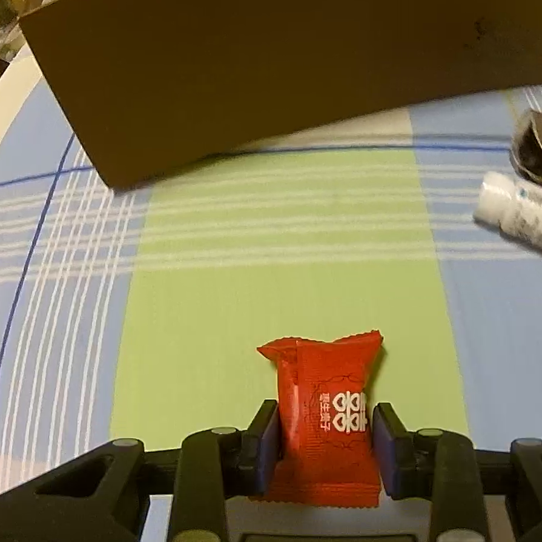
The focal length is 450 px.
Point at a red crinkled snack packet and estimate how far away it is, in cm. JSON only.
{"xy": [326, 467], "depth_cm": 14.1}
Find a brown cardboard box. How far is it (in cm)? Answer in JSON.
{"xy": [212, 37], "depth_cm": 16.9}
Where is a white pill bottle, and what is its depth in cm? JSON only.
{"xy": [528, 212], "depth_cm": 19.0}
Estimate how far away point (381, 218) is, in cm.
21.6
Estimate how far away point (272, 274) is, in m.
0.202
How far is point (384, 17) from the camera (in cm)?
18.8
